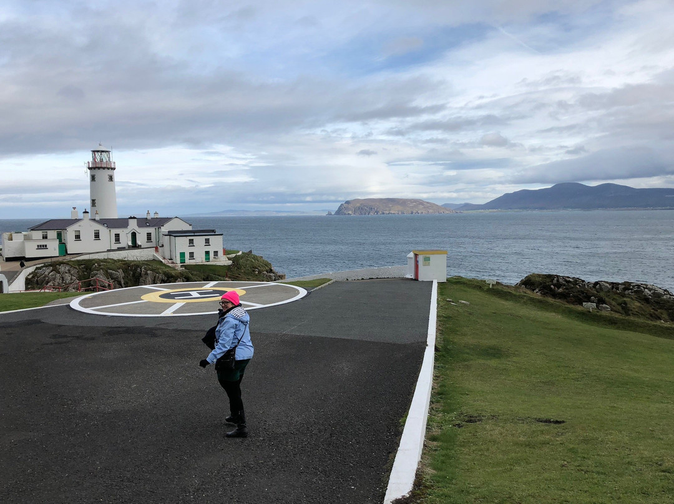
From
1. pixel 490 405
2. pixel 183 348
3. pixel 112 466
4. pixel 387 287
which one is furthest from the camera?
pixel 387 287

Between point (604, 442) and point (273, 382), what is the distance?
524cm

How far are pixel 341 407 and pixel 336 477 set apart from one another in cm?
221

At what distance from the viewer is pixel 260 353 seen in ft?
35.9

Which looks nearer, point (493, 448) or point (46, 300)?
point (493, 448)

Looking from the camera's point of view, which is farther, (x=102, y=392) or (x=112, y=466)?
(x=102, y=392)

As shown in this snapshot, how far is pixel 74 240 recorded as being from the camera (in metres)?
54.0

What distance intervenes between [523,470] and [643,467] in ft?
4.28

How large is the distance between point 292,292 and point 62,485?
50.0ft

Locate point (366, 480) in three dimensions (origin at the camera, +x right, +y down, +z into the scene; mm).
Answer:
(324, 2503, 5469)

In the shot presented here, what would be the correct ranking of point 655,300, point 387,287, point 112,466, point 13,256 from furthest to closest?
point 13,256
point 655,300
point 387,287
point 112,466

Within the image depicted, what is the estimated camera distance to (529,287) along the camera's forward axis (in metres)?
32.2

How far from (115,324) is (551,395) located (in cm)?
1128

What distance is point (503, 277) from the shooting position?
56875 mm

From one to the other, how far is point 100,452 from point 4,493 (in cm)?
112

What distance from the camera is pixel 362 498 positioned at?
511cm

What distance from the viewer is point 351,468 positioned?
574cm

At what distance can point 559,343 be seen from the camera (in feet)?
48.8

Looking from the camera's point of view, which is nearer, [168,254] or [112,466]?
[112,466]

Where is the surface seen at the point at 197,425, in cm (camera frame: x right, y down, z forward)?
(-195, 243, 698)

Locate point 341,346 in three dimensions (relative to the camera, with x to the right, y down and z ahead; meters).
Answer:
(0.11, 2.21, 11.66)

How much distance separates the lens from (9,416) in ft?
24.0

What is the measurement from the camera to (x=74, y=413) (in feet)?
24.3
